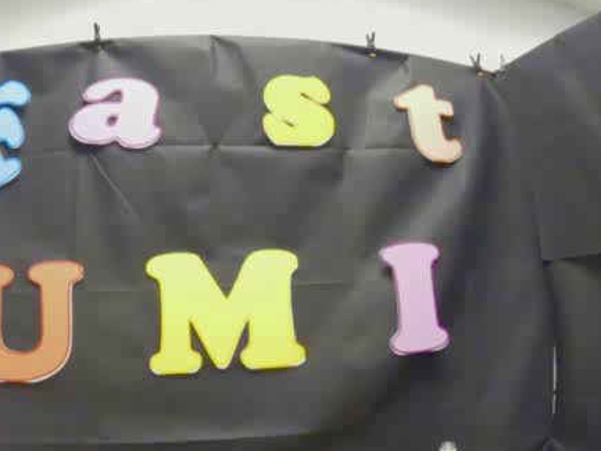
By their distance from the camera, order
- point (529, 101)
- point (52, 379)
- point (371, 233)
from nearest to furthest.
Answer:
point (52, 379) → point (371, 233) → point (529, 101)

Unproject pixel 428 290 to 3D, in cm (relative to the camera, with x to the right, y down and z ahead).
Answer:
(32.1, 17.3, 109.7)

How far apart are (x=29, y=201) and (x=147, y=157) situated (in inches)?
12.69

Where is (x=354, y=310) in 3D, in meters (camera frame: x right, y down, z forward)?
(0.130, 0.223, 1.050)

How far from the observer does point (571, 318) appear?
1075 millimetres

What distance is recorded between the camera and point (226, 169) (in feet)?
3.752

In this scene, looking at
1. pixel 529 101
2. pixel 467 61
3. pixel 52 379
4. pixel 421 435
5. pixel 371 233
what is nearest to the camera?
pixel 52 379

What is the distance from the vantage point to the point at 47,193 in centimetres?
100.1

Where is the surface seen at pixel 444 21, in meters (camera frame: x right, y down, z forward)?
(0.621, -0.992, 1.634)

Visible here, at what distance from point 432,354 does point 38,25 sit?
65.07 inches

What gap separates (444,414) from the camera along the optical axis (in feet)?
3.235

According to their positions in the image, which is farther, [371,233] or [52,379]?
[371,233]

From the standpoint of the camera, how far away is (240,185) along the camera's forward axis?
44.78 inches

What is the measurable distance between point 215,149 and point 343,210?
373 millimetres

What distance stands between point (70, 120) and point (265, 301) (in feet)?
2.503

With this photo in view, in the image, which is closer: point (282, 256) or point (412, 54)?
point (282, 256)

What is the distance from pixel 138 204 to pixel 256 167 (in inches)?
12.52

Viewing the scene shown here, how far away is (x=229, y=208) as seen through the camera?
1.106 meters

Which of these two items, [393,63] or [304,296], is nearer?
[304,296]

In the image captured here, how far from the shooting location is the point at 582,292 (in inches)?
41.76

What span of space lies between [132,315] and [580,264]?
116.5cm

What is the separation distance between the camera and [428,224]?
46.91 inches

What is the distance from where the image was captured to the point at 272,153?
119.6cm
